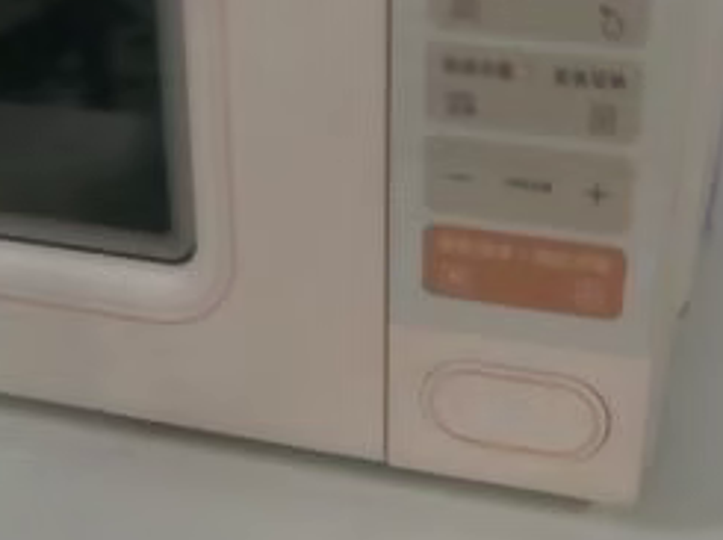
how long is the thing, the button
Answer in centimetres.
5.7
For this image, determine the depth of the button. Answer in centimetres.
34.3
